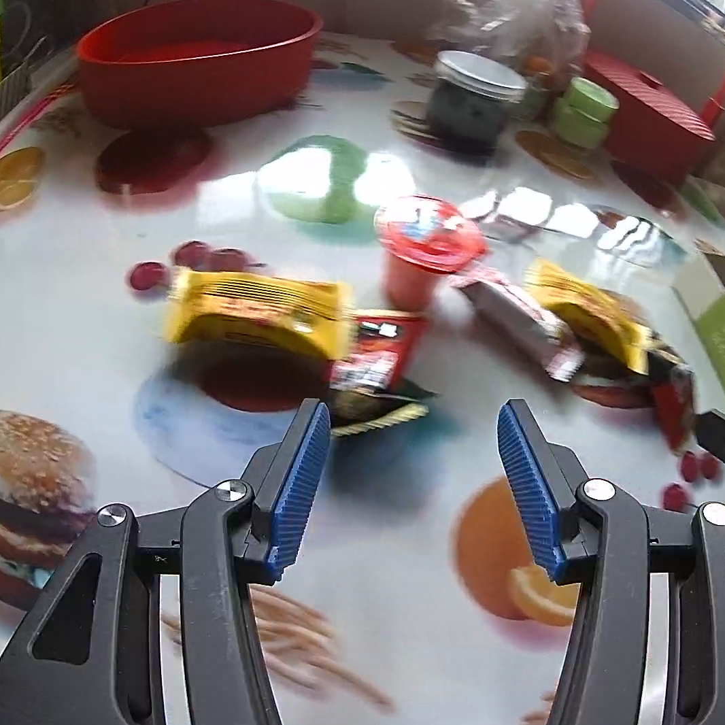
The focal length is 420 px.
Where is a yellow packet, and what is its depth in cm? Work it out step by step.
Location: (294, 315)
Edges: (257, 342), (264, 275)
Size in pixels = sqrt((264 - 257)**2 + (342 - 275)**2) = 67 px
Real size ~ 2.8 cm
Depth = focal length * real size / size in pixels = 420 * 2.8 / 67 = 17.6 cm
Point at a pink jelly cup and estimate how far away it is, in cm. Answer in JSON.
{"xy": [430, 242], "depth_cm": 17.4}
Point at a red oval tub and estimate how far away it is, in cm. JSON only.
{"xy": [222, 58], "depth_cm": 21.8}
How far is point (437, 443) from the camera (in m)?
0.164
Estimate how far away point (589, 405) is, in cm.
19.3
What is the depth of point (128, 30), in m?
0.271
